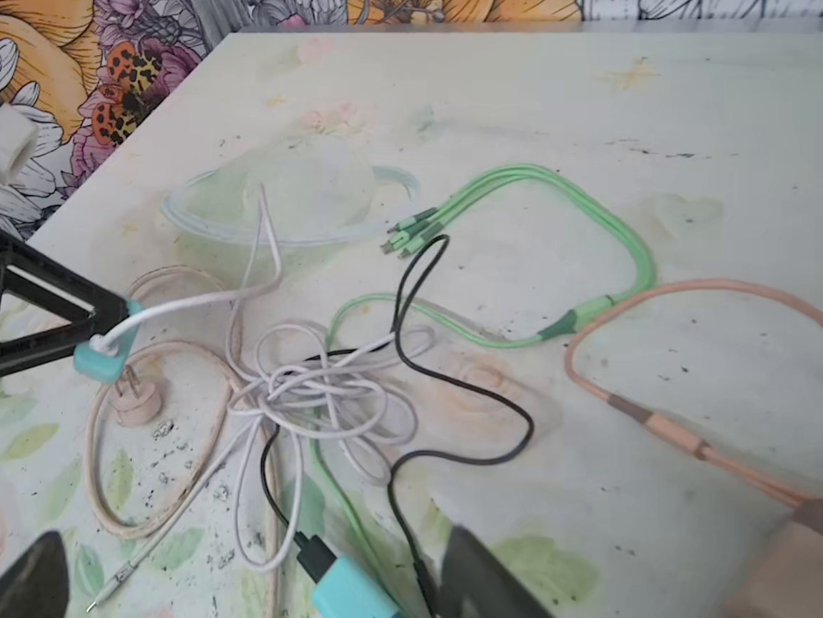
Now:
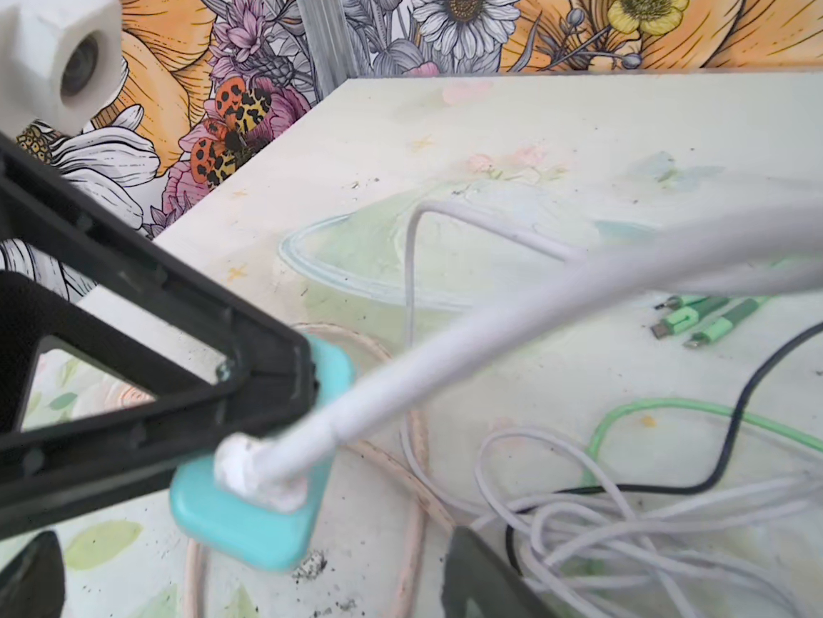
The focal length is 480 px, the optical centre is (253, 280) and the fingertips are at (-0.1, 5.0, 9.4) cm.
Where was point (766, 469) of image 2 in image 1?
[412, 330]
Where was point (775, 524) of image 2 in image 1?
[411, 361]
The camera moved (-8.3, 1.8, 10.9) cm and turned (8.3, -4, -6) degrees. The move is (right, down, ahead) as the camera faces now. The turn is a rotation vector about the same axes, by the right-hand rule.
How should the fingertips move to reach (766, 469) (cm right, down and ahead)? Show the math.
In image 1: (412, 330)
Lens distortion: small
Without the rotation = (412, 330) rotated by (-8.3, 4, 6) degrees = (445, 423)
Disparity in x = 445 - 766 = -321 px
Pixels from centre = 445 - 253 = 192 px
Depth = (focal length * move right - pixels from centre * move ahead) / disparity = (480 * (-8.3) - 192 * 10.9) / (-321) = (-3984 - 2092.8) / (-321) = -6076.8 / (-321) = 18.9 cm
Right of the camera ≈ 20.3 cm
Down from the camera ≈ 6.9 cm
Offset = (right, down, depth) - fingertips = (20.3, 6.9, 18.9) - (-0.1, 5.0, 9.4) = (20.4, 1.9, 9.5) cm
If I closed now, would that point be between the fingertips? no
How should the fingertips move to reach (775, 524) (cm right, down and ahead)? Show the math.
In image 1: (411, 361)
Lens distortion: small
Without the rotation = (411, 361) rotated by (-8.3, 4, 6) degrees = (442, 457)
Disparity in x = 442 - 775 = -333 px
Pixels from centre = 442 - 253 = 189 px
Depth = (focal length * move right - pixels from centre * move ahead) / disparity = (480 * (-8.3) - 189 * 10.9) / (-333) = (-3984 - 2060.1) / (-333) = -6044.1 / (-333) = 18.2 cm
Right of the camera ≈ 19.9 cm
Down from the camera ≈ 8.5 cm
Offset = (right, down, depth) - fingertips = (19.9, 8.5, 18.2) - (-0.1, 5.0, 9.4) = (20.0, 3.5, 8.8) cm
If I closed now, would that point be between the fingertips? no
